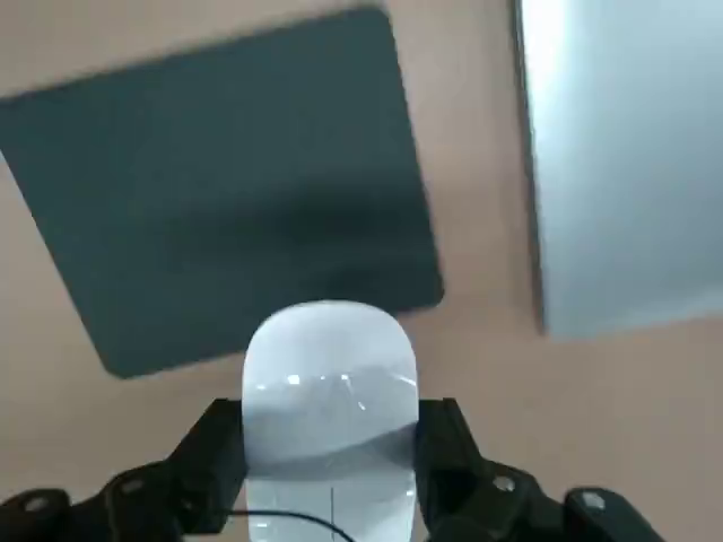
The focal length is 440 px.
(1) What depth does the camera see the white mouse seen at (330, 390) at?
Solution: around 12.7 centimetres
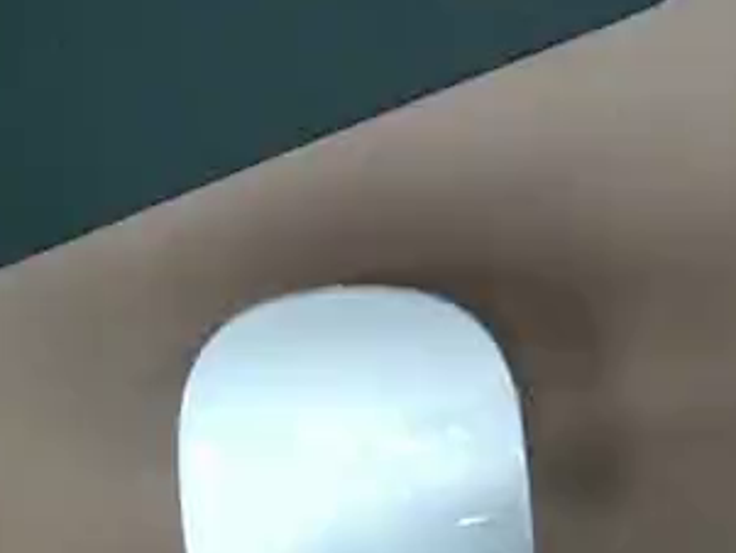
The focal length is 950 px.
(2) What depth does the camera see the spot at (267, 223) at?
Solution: around 16.6 centimetres
